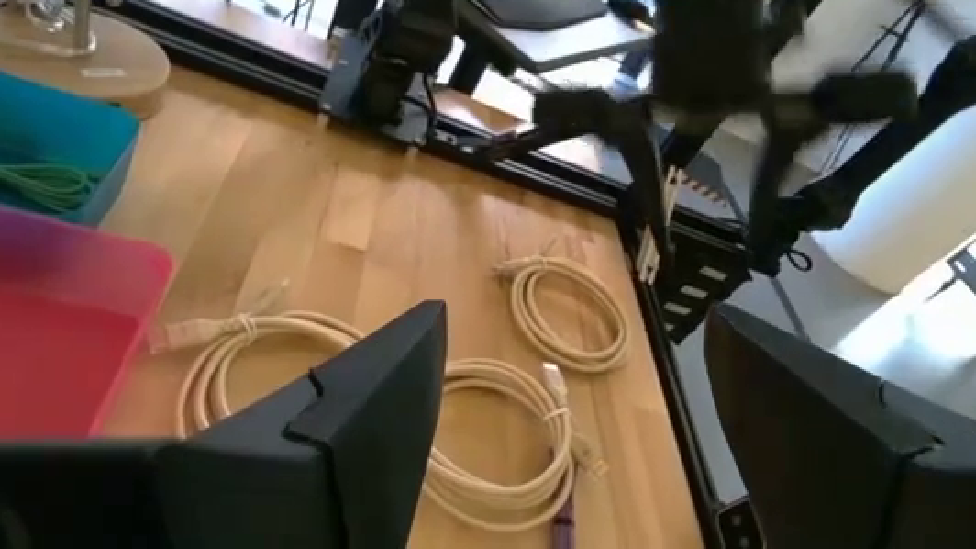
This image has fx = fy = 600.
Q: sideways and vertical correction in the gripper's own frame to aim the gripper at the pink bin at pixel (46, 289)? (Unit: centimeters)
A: 33.7cm to the left and 12.4cm down
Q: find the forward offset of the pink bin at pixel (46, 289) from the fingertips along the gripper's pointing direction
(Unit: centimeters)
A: 26.7cm
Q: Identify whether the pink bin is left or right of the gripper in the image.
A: left
